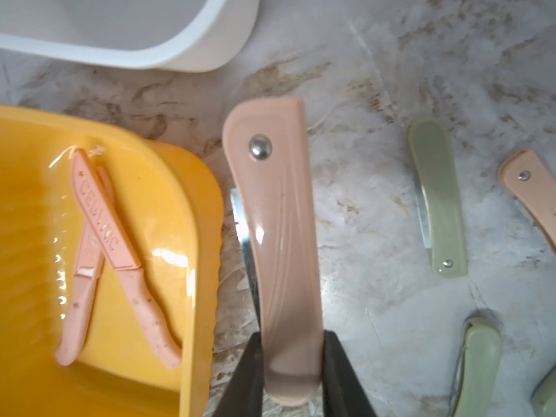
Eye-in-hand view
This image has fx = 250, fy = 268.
Estimate the distance from the camera to the point at (198, 218). (in cm) Just the number.
=> 12.1
How far away from the viewer does the point at (413, 27) sit, in cm? Just the number.
=> 13.9
Range to the point at (446, 379), in cm? Just the number.
=> 18.4
